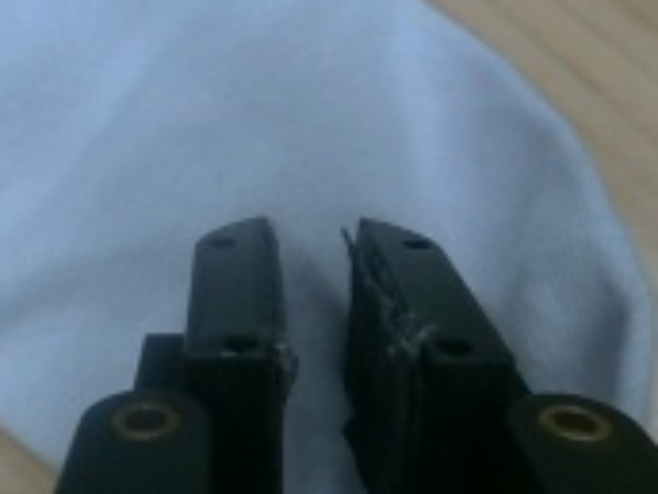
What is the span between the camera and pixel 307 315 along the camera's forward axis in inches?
3.91

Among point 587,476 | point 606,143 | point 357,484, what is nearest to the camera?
point 587,476

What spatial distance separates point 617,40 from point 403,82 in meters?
0.048

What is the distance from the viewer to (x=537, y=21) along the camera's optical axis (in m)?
0.137

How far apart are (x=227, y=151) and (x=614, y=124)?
63mm

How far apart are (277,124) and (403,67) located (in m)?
0.018

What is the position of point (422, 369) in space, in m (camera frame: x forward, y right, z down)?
(0.075, 0.008, 0.011)

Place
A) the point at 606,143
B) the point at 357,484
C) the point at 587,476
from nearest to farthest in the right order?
the point at 587,476 → the point at 357,484 → the point at 606,143

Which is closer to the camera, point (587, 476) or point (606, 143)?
point (587, 476)

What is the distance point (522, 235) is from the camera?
105mm

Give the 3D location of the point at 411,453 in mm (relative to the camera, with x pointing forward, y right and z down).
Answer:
(77, 7, 19)

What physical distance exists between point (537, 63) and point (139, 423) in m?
0.091

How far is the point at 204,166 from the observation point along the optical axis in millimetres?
103

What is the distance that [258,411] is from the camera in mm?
73

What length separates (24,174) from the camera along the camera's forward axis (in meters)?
0.097

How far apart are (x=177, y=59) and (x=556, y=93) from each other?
60 millimetres

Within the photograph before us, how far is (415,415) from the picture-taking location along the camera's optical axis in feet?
0.249

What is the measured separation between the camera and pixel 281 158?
0.105 meters

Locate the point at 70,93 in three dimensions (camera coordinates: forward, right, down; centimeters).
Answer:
(10.2, -3.3, -1.9)

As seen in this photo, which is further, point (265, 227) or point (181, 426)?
point (265, 227)

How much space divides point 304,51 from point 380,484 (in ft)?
0.183

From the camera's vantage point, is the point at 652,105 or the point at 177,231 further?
the point at 652,105

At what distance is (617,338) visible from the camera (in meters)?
0.103
